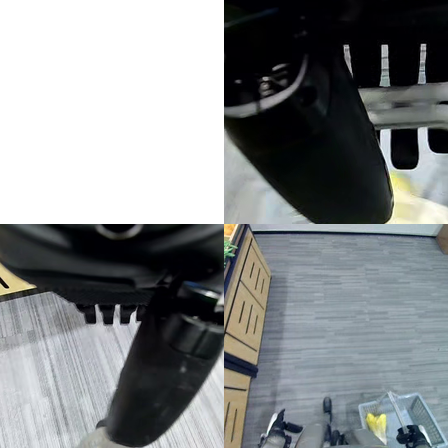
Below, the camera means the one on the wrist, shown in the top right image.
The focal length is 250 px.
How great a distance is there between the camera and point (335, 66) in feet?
0.207

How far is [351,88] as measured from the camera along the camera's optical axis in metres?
0.068

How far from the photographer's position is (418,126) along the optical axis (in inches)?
4.07

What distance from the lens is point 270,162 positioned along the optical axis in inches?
2.72

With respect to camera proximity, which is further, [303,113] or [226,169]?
[226,169]

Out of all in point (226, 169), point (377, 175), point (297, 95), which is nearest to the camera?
point (297, 95)

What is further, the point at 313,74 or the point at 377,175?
the point at 377,175

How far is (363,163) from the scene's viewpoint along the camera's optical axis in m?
0.075

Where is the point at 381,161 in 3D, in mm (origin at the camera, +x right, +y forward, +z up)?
(15, 83, -17)

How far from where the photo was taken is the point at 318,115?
60 mm

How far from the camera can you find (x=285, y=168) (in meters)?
0.070

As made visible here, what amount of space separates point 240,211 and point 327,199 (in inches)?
24.90

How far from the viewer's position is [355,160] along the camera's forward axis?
0.238 ft

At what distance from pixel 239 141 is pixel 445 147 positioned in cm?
10.1

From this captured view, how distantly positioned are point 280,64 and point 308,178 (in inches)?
1.28

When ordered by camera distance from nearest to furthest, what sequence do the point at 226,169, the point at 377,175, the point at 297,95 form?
the point at 297,95
the point at 377,175
the point at 226,169

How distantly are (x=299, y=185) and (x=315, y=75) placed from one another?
0.113 ft

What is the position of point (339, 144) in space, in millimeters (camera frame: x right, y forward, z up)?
(1, 67, -9)

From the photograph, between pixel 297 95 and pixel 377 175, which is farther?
pixel 377 175

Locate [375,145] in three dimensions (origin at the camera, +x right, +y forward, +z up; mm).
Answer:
(13, 79, -11)

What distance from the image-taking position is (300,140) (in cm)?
6.4
